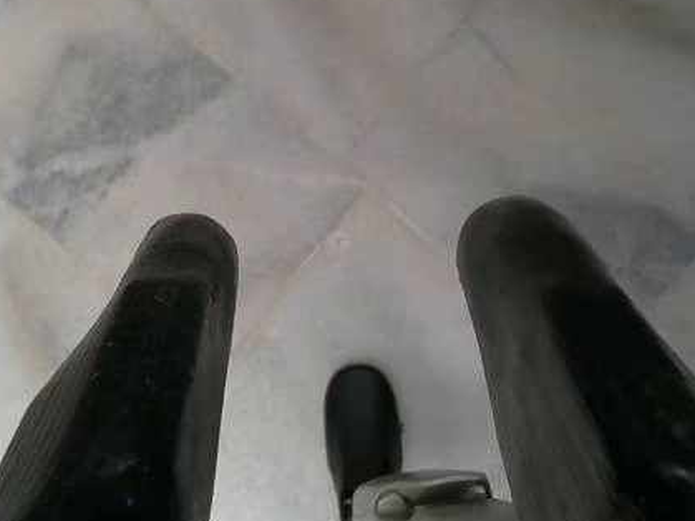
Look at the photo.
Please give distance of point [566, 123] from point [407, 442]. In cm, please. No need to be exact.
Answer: roughly 35 cm
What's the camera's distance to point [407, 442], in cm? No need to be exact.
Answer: roughly 66 cm
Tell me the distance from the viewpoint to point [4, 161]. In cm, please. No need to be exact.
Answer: roughly 68 cm
